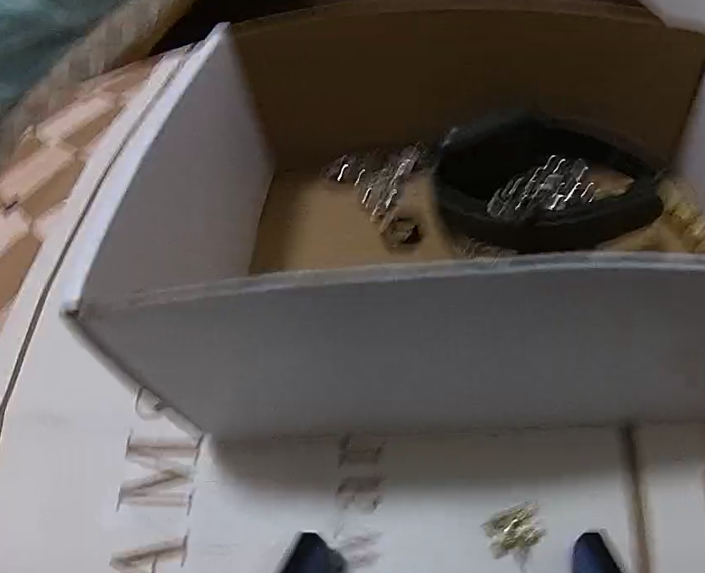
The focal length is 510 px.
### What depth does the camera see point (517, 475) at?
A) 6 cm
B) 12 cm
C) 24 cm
B)

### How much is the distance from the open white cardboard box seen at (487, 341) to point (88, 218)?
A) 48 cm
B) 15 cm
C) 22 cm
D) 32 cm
C)

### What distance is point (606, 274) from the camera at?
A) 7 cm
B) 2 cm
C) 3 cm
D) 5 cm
A)

